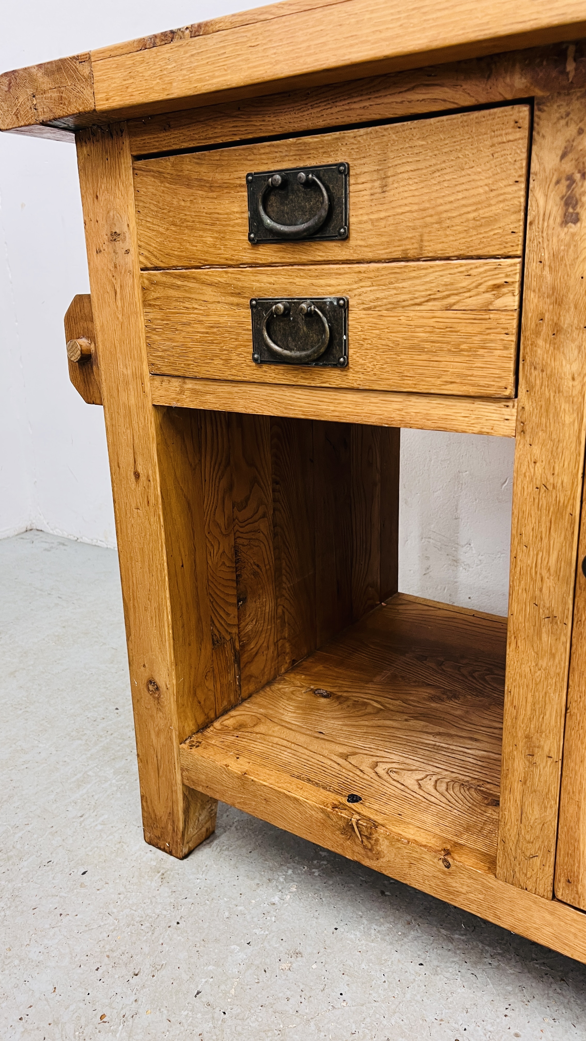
Query: Measure the horizontal wooden rail seen at <341, 404> for me, longest side. (in centimeters)
Result: 38.0 cm
Query: Between the horizontal wooden rail seen at <341, 404> and the vertical wooden post seen at <145, 509>, which is further from where the shot was taken?
Result: The vertical wooden post
Query: Which is bigger, the lower drawer seen at <383, 325> or the vertical wooden post seen at <145, 509>?
Result: The vertical wooden post
Query: How long would the upper drawer seen at <387, 192> be if I held it up to a ruler (centimeters)?
Result: 37.8 cm
Query: Please report the distance between the lens and the upper drawer seen at <387, 192>. (in centimeters)
Result: 106.1 cm
